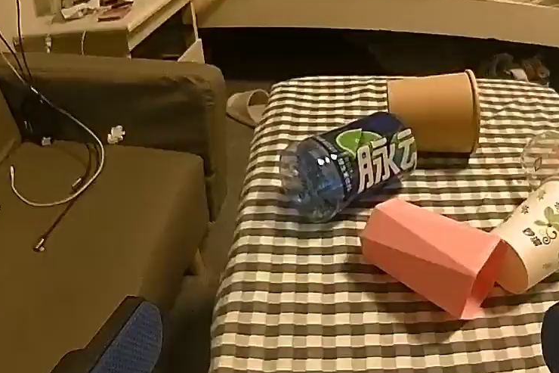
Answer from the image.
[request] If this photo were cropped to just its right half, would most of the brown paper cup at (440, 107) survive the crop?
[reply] yes
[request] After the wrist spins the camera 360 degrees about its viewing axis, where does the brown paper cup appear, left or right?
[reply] right
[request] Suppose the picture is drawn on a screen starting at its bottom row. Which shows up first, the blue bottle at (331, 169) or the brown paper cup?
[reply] the blue bottle
